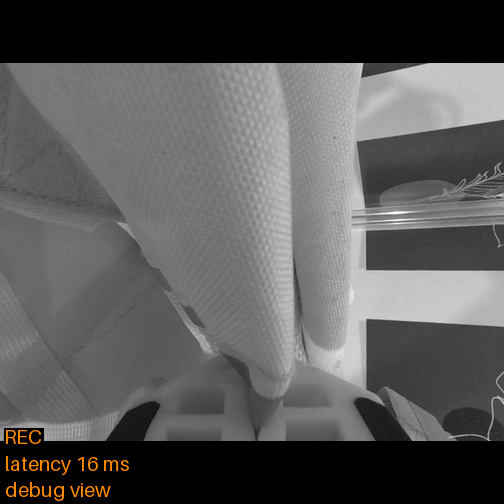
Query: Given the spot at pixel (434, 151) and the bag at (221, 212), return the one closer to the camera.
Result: the bag at (221, 212)
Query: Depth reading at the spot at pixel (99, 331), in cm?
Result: 18.0 cm
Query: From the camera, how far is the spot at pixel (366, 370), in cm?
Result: 64.9 cm
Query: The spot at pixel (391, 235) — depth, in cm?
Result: 71.1 cm
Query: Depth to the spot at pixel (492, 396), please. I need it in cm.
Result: 56.3 cm
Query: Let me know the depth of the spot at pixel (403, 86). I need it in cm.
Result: 38.5 cm
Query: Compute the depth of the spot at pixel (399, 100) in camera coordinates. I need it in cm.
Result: 40.6 cm
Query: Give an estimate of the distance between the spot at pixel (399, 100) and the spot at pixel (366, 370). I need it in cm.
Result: 51.4 cm
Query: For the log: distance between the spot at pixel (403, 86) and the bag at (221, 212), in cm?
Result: 43.6 cm
